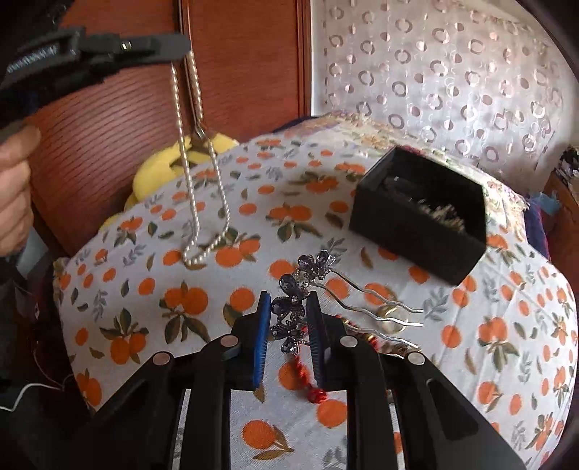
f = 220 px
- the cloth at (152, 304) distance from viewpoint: 17.0 cm
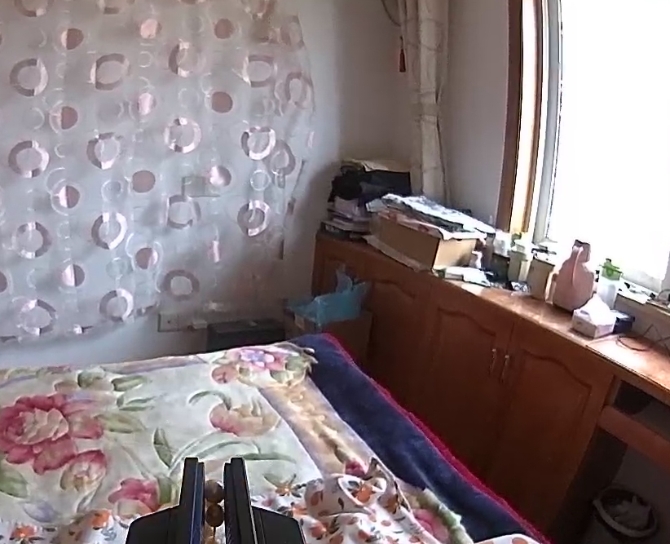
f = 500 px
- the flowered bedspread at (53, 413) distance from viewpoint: 98.6 cm
